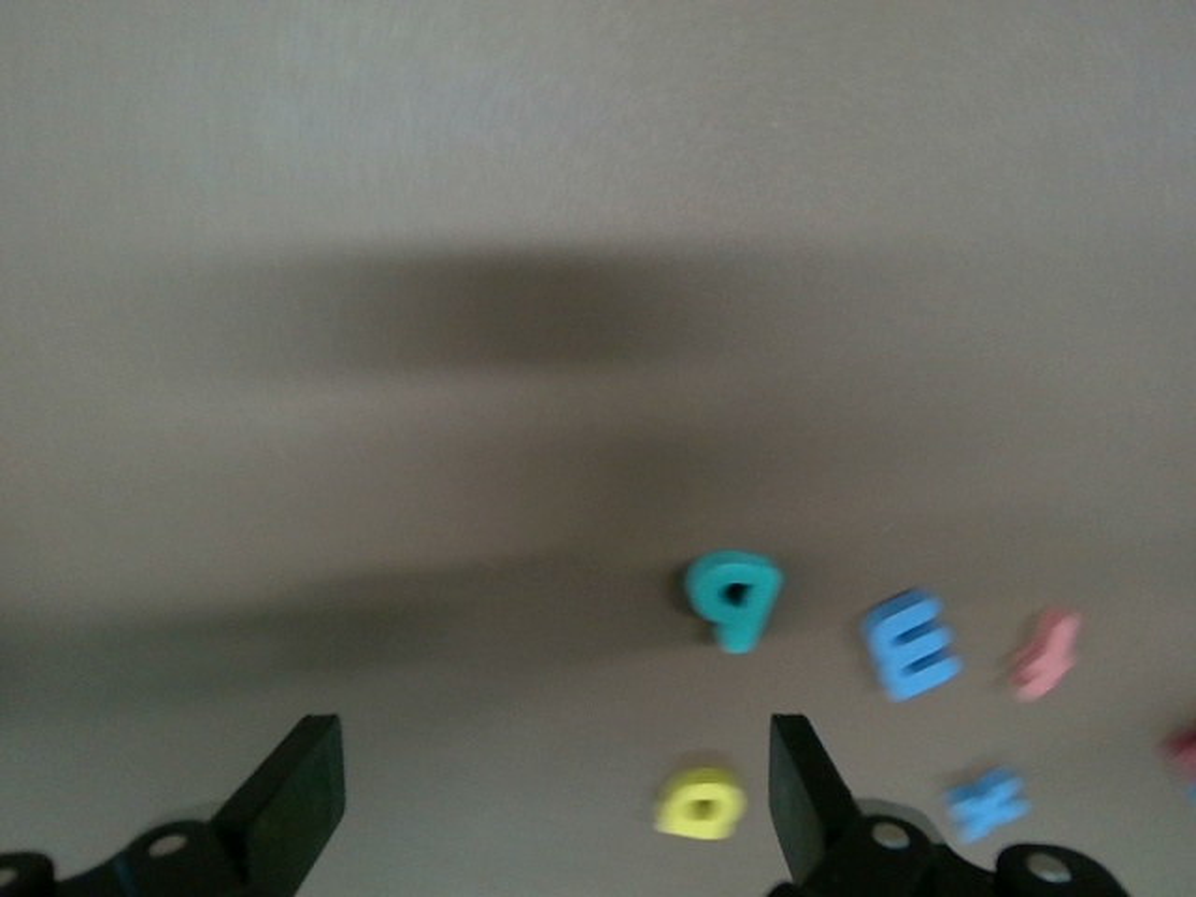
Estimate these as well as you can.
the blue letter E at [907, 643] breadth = 2.8 centimeters.
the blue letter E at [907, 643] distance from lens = 24.5 centimeters.
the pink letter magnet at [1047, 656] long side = 3.6 centimeters.
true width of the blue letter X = 1.9 centimeters.
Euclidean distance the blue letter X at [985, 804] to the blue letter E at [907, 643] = 8.9 centimeters.
